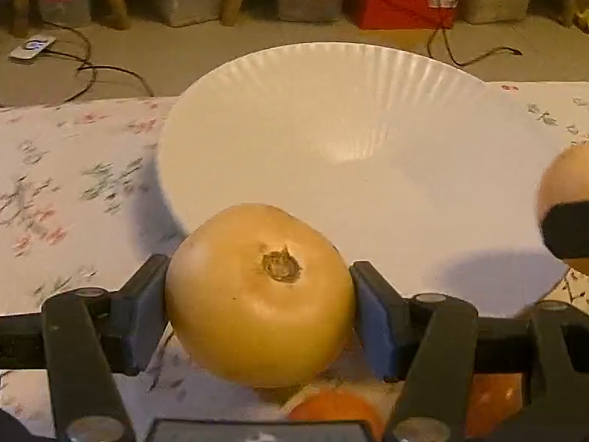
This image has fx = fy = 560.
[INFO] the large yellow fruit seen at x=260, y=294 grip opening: 4.9 cm
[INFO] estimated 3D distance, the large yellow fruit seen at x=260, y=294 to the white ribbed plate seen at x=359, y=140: 20.3 cm
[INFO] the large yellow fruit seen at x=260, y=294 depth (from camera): 12.7 cm
